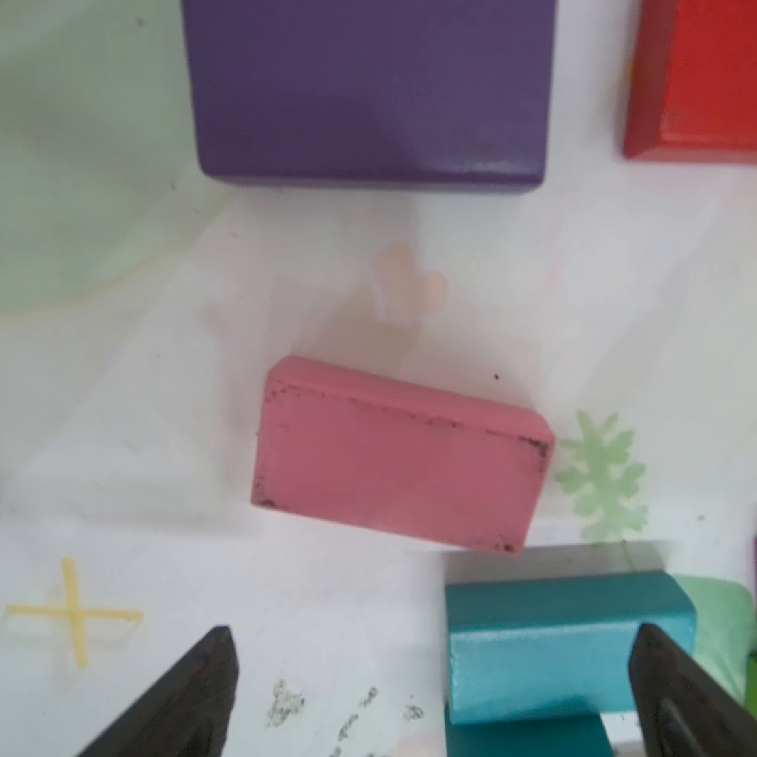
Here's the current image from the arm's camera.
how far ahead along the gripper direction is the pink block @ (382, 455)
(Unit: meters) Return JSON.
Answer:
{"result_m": 0.017}
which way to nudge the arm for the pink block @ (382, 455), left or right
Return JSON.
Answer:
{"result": "left"}
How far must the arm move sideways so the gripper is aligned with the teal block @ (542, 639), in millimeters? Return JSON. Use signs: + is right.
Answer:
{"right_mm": 25}
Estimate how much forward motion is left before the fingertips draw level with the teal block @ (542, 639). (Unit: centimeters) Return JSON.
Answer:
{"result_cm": 1.1}
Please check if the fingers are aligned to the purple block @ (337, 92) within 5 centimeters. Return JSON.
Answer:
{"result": false}
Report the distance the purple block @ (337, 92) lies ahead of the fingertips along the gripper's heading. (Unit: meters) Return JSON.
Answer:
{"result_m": 0.029}
